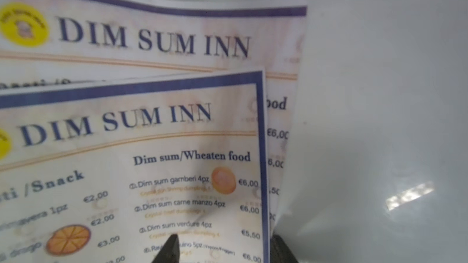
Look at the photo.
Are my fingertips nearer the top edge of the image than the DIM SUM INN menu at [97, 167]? no
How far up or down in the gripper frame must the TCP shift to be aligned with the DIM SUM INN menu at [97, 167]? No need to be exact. up by 4 centimeters
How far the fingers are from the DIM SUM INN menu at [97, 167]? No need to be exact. 7 centimeters
